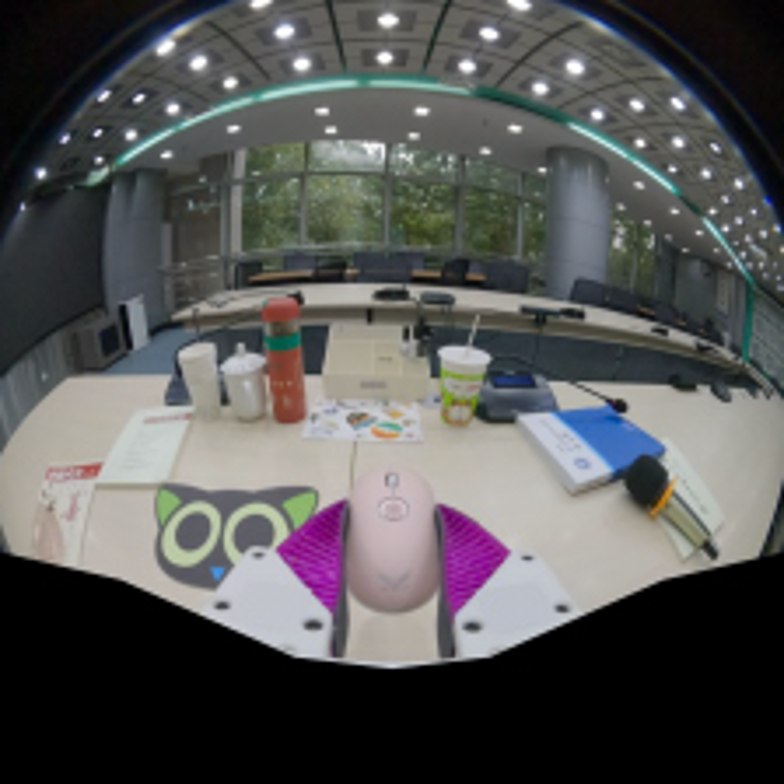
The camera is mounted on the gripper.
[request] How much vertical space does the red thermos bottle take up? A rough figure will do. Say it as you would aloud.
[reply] two hundred fifteen millimetres
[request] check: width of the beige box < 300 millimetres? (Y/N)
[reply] Y
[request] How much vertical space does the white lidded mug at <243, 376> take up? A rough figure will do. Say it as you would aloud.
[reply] one hundred twenty-one millimetres
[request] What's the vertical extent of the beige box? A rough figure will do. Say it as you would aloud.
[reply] one hundred eleven millimetres
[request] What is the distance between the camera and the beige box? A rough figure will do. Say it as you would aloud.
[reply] six hundred fifty-three millimetres
